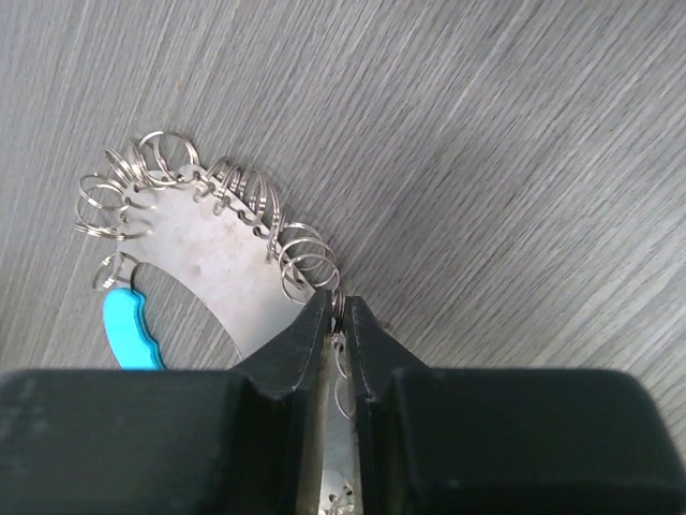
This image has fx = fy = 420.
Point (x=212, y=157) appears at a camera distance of 18.0cm.
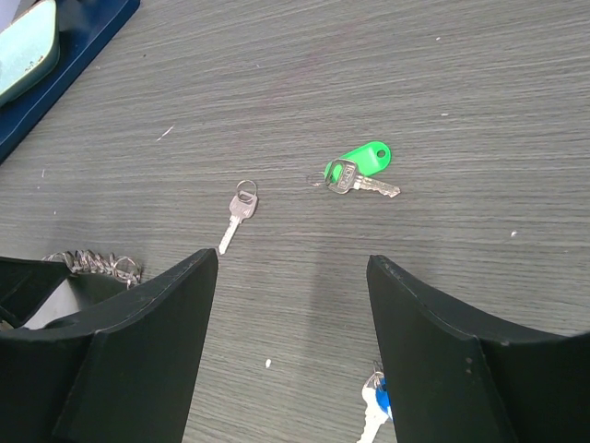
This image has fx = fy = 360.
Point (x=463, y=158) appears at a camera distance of 22.8cm.
